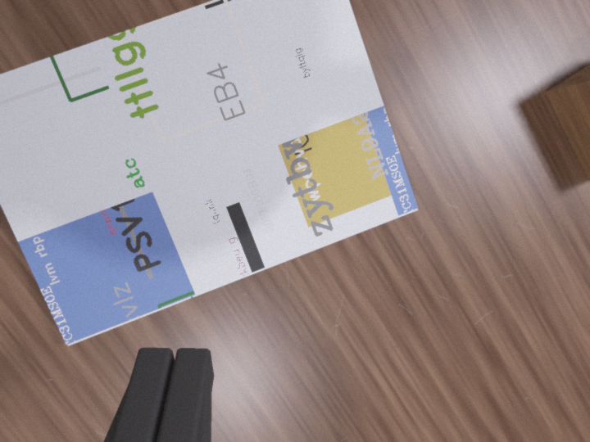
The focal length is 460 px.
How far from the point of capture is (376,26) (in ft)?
0.733

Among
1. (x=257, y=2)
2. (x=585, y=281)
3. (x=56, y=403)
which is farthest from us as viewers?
(x=585, y=281)

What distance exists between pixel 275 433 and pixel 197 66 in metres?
0.188

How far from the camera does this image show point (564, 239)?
24.6 centimetres

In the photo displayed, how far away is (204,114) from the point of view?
0.209 m

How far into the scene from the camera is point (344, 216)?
0.725 feet

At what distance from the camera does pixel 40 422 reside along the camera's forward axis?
0.227m

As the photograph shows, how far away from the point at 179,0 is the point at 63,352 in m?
0.178

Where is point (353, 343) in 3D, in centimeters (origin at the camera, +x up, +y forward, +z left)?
(-6.4, 24.0, -3.1)

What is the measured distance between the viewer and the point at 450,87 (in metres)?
0.231

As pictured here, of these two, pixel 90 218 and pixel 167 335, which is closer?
pixel 90 218

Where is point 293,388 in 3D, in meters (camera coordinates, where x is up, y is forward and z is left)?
(-0.088, 0.239, 0.001)

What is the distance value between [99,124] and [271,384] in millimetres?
152

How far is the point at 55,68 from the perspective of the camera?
0.200 meters

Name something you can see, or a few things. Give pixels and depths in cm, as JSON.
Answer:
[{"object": "book", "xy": [193, 155], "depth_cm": 21.0}]

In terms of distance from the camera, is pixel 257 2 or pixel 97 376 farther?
pixel 97 376

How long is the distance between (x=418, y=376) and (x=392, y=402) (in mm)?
20

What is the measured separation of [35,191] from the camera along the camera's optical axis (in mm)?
205
